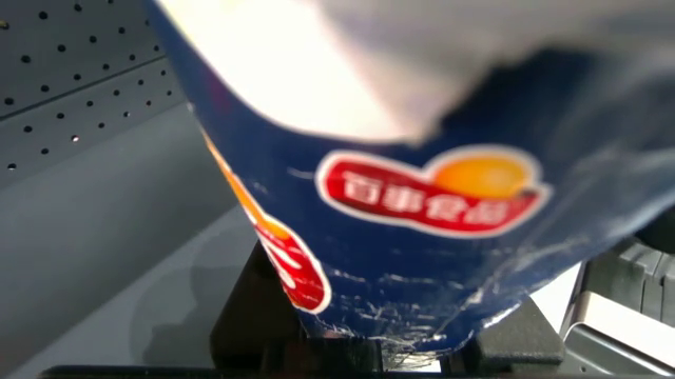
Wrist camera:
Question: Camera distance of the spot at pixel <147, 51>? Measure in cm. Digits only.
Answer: 32.5

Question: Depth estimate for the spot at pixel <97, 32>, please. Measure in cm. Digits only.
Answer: 28.5

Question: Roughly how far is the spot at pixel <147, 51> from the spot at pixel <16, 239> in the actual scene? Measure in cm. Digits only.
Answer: 19.4

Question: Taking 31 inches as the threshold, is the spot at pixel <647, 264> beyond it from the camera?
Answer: no

